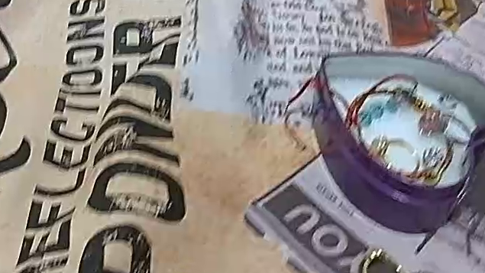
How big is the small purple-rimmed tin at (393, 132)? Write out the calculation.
Actual span ≈ 8.6 cm
Edges: (314, 92), (473, 172)
Span in the image = √((473 − 314)² + (172 − 92)²) = 178 px
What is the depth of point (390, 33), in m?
0.31
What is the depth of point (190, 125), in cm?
22.4
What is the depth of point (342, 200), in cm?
22.4
